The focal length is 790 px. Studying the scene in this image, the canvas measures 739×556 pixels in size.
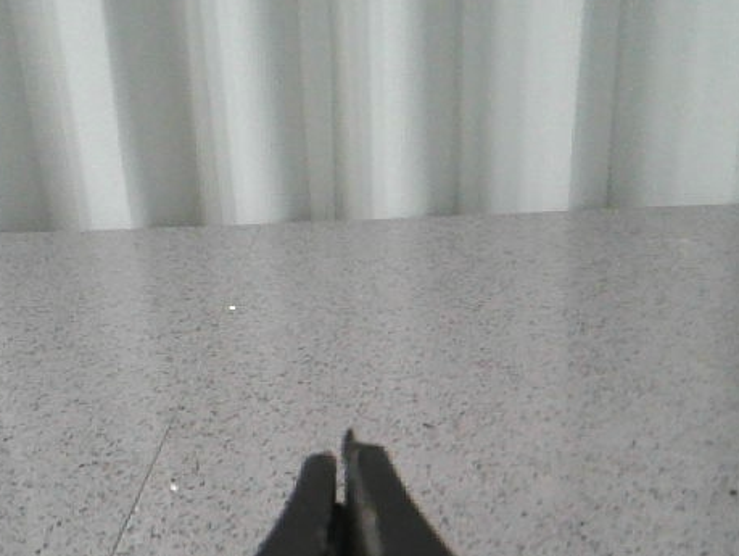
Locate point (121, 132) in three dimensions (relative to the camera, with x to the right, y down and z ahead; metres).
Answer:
(-0.213, -0.124, 0.675)

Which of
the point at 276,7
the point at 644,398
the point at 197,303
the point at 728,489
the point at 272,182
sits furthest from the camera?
the point at 272,182

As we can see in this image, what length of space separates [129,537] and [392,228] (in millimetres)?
420

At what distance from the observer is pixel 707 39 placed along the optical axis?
0.687 metres

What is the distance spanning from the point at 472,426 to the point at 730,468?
0.348 ft

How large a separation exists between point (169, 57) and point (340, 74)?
0.150 metres

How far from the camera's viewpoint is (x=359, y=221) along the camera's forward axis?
698 millimetres

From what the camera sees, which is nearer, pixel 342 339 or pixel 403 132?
pixel 342 339

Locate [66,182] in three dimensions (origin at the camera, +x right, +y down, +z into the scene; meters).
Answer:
(-0.278, -0.087, 0.719)

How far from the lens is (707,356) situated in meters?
0.430

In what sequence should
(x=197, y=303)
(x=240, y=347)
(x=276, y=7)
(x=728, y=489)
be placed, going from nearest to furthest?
(x=728, y=489), (x=240, y=347), (x=197, y=303), (x=276, y=7)

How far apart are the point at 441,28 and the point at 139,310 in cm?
34.8

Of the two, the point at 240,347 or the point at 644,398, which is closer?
the point at 644,398

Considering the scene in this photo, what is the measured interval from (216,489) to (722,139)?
22.56 inches

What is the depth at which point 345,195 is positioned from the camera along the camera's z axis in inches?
28.75

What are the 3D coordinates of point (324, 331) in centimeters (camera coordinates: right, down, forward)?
(-2.7, 3.2, 47.4)

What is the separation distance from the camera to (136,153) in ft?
2.261

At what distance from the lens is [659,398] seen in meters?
0.388

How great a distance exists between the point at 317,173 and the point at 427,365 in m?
0.335

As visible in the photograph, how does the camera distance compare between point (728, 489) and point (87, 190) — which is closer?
point (728, 489)

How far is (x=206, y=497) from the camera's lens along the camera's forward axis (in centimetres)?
32.2

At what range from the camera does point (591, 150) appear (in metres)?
0.718

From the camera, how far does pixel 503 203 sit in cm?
73.4
